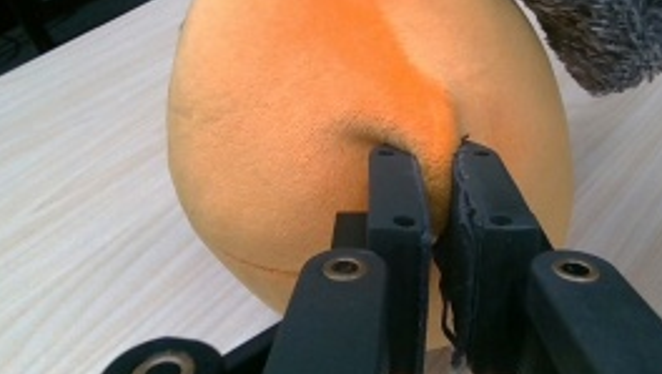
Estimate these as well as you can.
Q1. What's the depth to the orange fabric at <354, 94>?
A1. From the lens, the orange fabric at <354, 94> is about 10.1 cm away.

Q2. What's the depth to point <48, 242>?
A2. From the lens, point <48, 242> is about 27.0 cm away.

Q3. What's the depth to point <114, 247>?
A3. From the lens, point <114, 247> is about 25.9 cm away.

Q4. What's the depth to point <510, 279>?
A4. From the lens, point <510, 279> is about 7.7 cm away.

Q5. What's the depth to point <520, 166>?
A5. From the lens, point <520, 166> is about 11.8 cm away.

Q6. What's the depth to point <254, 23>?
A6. From the lens, point <254, 23> is about 10.6 cm away.

